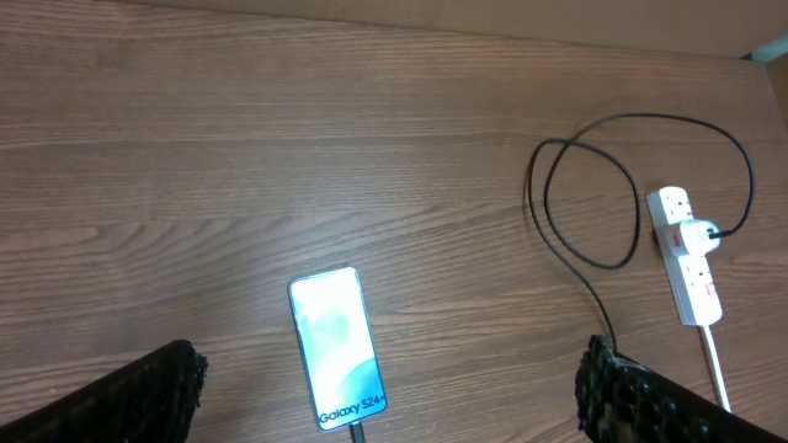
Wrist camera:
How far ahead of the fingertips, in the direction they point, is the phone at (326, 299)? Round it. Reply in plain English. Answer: The approach-axis offset between the TCP and the phone at (326, 299) is 28 centimeters.
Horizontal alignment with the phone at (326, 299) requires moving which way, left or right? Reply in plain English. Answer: Measured against the claw, the phone at (326, 299) lies left.
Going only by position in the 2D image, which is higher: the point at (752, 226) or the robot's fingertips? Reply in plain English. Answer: The point at (752, 226) is higher in the 2D image.
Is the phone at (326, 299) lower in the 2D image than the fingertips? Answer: No.
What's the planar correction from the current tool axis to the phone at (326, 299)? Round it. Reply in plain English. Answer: In the gripper's own frame, pointing the fingers straight at the phone at (326, 299) calls for a shift of 7 centimeters left and 19 centimeters down.
